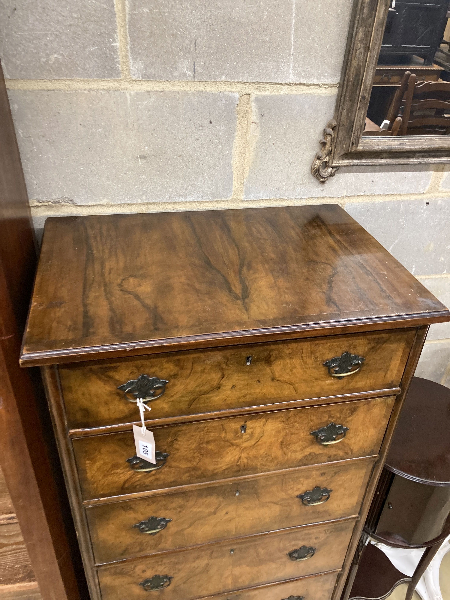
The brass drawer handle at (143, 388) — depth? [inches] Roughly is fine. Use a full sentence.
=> The z-distance from the camera to the brass drawer handle at (143, 388) is 33 in.
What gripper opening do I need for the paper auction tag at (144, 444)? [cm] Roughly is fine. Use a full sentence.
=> The paper auction tag at (144, 444) has a width of 3 cm.
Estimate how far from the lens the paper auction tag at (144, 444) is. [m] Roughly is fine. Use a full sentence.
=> The paper auction tag at (144, 444) is at a depth of 0.89 m.
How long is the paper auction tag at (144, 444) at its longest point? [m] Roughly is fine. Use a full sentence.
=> The longest visible dimension of the paper auction tag at (144, 444) is 0.06 m.
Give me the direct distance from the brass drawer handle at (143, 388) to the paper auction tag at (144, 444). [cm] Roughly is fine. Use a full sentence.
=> The straight-line distance between the brass drawer handle at (143, 388) and the paper auction tag at (144, 444) is 9 cm.
